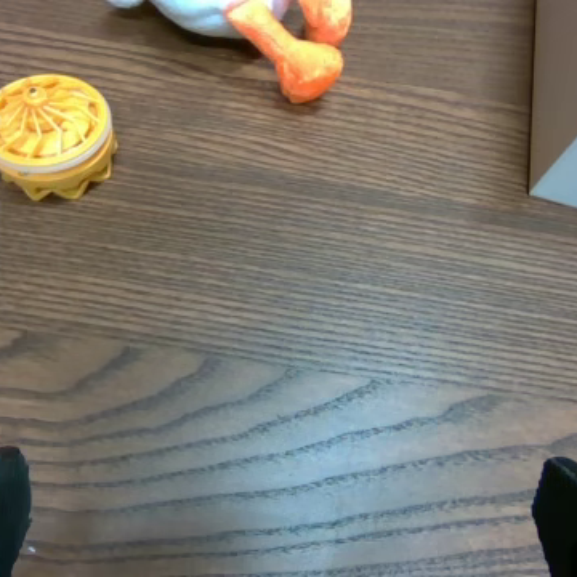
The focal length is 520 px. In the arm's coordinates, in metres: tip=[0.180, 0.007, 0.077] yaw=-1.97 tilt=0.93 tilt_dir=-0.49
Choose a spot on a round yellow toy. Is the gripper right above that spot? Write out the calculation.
Round yellow toy: at (47, 137)
Where the gripper would land: (249, 509)
Offset right in the picture: about -0.085 m
Offset up in the picture: about 0.131 m
Picture right, in the arm's axes = (cos(yaw), sin(yaw)) = (cos(-1.97), sin(-1.97)) = (-0.389, -0.921)
Picture up, in the arm's axes = (-sin(yaw), cos(yaw)) = (0.921, -0.389)
Move = offset right * picture right + offset up * picture up = -0.085 * (-0.389, -0.921) + 0.131 * (0.921, -0.389) = (0.154, 0.027) m
New position = tip + move = (0.180, 0.007) + (0.154, 0.027) = (0.334, 0.034) m
Distance to move = sqrt(0.154^2 + 0.027^2) = 0.156 m
Lined up (within 0.02 m)? 0.156 >= 0.02, so no
